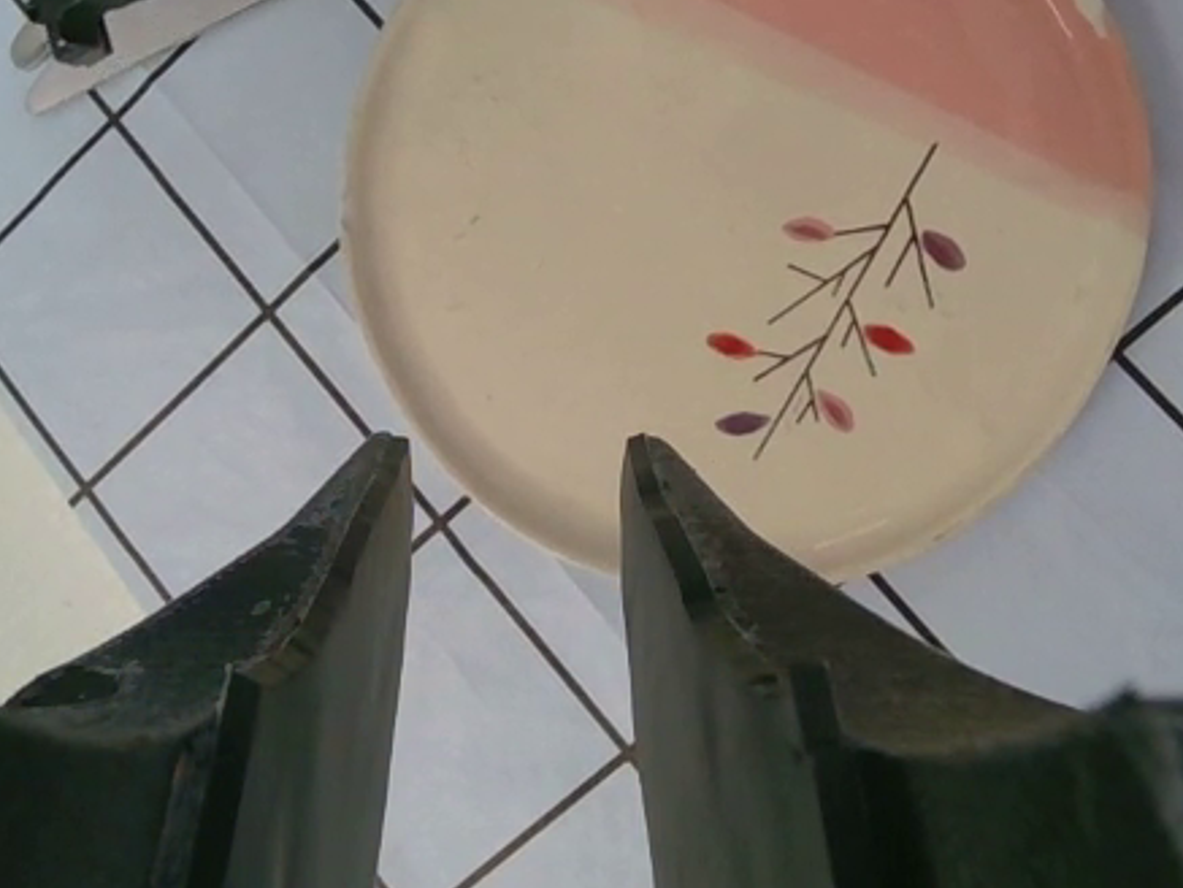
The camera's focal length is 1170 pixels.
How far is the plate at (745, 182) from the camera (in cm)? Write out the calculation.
True size ≈ 20.9 cm
Opposite edges: (349, 170), (1147, 207)
Apparent size = √((1147 − 349)² + (207 − 170)²) = 799 px
Distance = focal length × true size ÷ apparent size = 1170 × 20.9 ÷ 799 = 30.6 cm
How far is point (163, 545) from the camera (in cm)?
35.7
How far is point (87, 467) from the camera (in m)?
0.365
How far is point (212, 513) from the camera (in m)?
0.354
